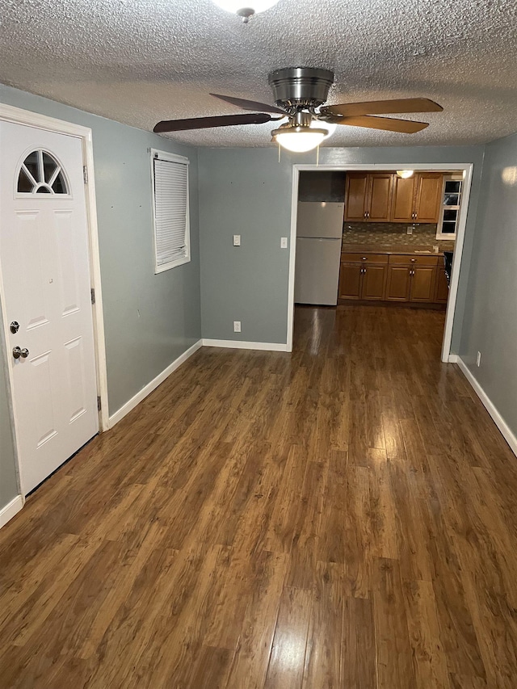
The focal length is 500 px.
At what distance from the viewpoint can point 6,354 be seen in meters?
2.63

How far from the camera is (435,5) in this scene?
141cm

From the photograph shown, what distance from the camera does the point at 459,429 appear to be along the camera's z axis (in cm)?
391

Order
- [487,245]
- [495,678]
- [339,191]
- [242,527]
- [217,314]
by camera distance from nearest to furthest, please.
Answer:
[495,678]
[242,527]
[487,245]
[217,314]
[339,191]

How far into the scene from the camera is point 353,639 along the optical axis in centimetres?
203

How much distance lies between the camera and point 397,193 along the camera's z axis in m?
7.93

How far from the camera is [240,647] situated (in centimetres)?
199

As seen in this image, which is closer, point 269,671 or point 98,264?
point 269,671

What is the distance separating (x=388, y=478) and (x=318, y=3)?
2644 millimetres

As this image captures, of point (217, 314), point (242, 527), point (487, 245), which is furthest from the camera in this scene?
point (217, 314)

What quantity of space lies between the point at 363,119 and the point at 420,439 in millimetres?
2401

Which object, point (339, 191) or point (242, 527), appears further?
point (339, 191)

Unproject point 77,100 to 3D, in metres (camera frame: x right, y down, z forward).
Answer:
(-1.01, -1.37, 2.82)

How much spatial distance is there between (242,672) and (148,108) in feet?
9.62

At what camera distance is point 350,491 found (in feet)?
10.1

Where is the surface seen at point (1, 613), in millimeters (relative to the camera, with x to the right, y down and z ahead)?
(-1081, 1130, 2115)

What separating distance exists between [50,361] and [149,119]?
69.2 inches

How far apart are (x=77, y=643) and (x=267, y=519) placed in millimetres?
1131

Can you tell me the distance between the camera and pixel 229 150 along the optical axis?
5.34 meters

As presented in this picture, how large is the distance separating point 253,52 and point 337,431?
2717mm

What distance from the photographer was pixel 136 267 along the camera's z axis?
13.3ft

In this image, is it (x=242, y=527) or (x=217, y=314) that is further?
(x=217, y=314)

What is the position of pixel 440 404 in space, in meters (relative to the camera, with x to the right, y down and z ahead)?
(1.58, 0.52, 4.38)
